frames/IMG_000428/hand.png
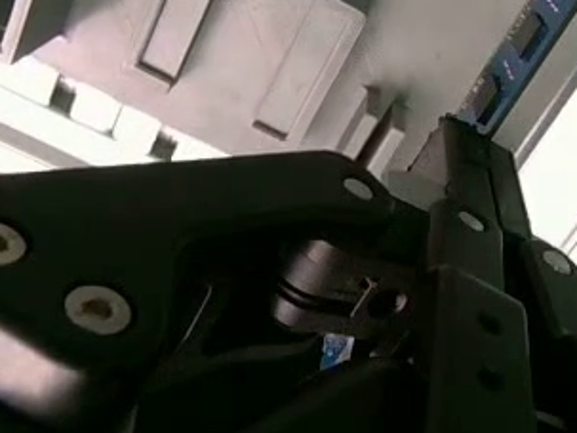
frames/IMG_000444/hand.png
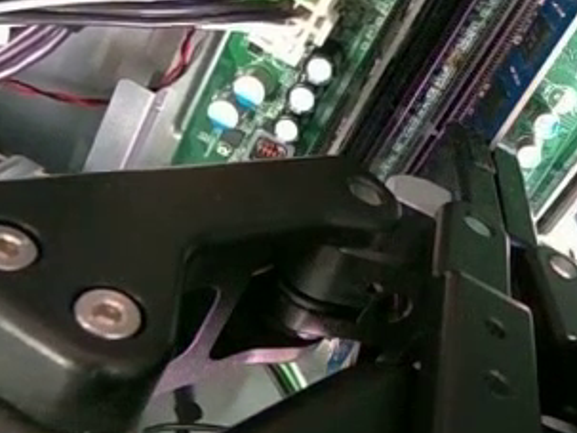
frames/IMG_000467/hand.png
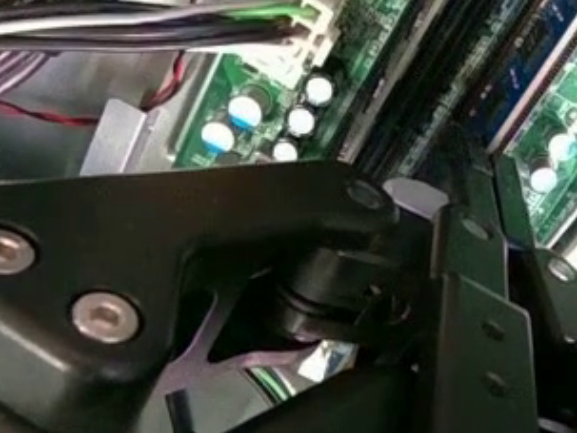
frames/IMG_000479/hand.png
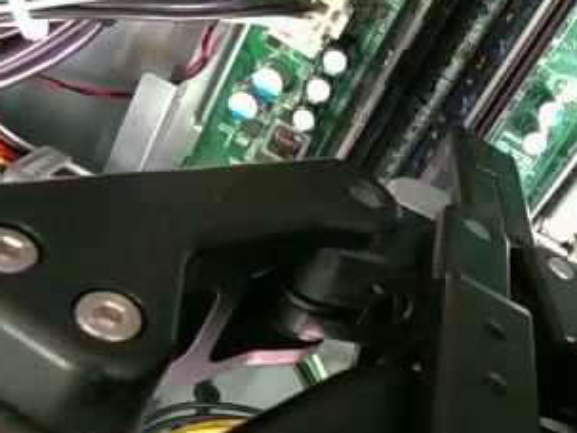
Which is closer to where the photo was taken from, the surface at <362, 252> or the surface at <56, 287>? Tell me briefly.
The surface at <56, 287>, I think.
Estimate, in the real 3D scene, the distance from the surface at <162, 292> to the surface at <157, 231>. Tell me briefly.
Looks like 1.1 centimeters.
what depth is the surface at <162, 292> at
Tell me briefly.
8.3 centimeters or so.
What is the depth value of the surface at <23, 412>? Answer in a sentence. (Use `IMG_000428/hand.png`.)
The surface at <23, 412> sits about 7.6 centimeters away.
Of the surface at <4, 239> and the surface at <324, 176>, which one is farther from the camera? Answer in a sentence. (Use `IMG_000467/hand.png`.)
That would be the surface at <324, 176>.
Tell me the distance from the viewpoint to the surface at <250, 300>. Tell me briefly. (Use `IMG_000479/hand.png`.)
About 11.7 centimeters from the camera.
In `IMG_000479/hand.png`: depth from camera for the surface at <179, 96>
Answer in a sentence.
That's 22.4 centimeters.
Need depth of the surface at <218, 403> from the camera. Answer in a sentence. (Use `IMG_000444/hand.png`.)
The surface at <218, 403> sits about 26.8 centimeters away.
